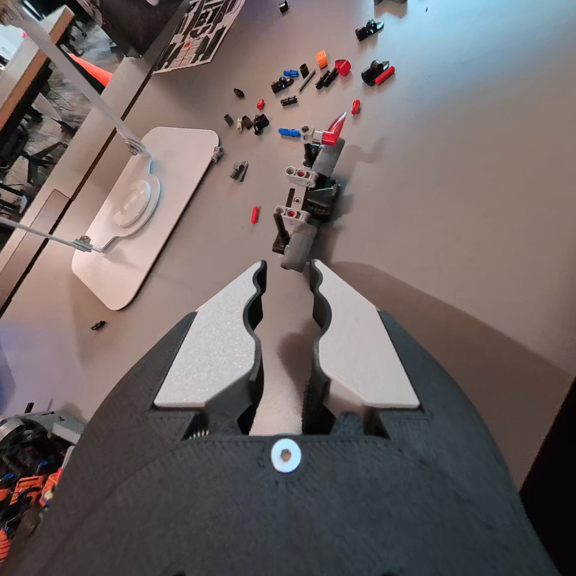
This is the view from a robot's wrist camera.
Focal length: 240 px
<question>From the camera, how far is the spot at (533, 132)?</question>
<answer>It's roughly 137 mm from the lens.</answer>
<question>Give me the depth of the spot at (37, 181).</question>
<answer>Somewhere near 2914 mm.</answer>
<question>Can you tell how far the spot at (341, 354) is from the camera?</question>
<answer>It's roughly 76 mm from the lens.</answer>
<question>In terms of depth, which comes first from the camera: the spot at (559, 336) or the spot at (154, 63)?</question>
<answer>It looks like the spot at (559, 336) is nearer.</answer>
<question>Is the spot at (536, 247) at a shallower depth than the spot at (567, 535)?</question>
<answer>No</answer>
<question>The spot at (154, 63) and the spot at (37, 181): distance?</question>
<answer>Approximately 3847 mm.</answer>
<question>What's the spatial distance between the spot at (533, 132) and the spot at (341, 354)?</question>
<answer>Looks like 175 mm.</answer>
